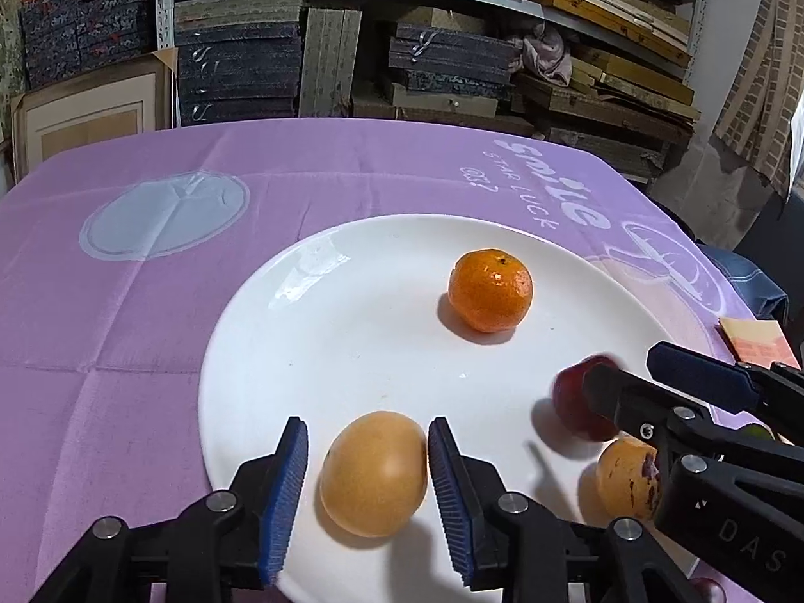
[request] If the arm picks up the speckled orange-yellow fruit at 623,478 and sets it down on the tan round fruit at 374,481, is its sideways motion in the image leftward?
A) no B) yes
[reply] B)
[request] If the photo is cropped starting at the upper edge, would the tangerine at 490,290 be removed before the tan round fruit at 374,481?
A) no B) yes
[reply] B)
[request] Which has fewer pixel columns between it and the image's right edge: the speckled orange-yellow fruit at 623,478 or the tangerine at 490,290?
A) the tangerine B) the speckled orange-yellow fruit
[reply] B)
